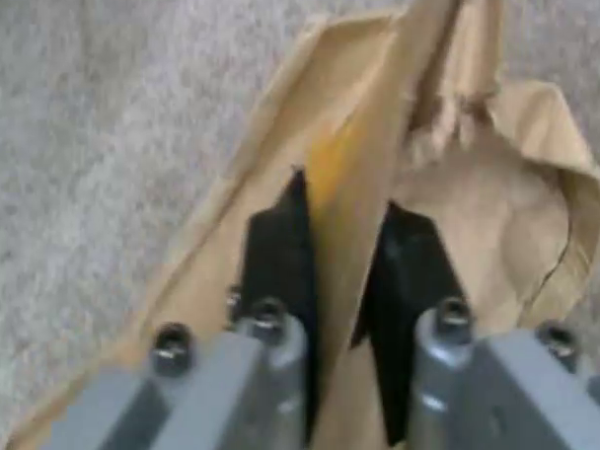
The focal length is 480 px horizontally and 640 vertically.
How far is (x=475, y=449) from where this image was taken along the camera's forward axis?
8.2 cm

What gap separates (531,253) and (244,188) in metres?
0.10

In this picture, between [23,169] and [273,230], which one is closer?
[273,230]

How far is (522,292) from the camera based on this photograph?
0.14 metres

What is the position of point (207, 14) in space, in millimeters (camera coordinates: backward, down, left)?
(-211, -70, 41)

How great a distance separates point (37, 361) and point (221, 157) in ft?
0.27

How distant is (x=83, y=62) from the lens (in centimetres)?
21.0

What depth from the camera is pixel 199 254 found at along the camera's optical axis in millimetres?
170

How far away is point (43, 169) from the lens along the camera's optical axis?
192mm

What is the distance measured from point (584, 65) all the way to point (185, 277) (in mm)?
158

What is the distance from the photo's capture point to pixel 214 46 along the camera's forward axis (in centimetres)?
20.4

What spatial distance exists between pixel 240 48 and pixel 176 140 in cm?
4.1

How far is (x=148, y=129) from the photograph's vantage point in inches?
7.56

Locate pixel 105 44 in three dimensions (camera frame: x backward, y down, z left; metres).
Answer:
(-0.212, -0.061, 0.088)

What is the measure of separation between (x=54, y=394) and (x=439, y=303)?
131 mm

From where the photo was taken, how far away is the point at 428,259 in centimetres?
9.9

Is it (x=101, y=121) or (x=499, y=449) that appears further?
(x=101, y=121)

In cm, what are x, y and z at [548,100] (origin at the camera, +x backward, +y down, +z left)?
(-14.7, -2.9, -7.6)

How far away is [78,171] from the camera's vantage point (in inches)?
7.44

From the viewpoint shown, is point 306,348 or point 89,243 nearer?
point 306,348

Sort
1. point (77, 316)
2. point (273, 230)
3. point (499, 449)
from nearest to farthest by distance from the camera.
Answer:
1. point (499, 449)
2. point (273, 230)
3. point (77, 316)

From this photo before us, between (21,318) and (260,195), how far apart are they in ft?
0.30

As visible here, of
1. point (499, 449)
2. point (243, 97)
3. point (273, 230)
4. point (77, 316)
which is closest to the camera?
point (499, 449)
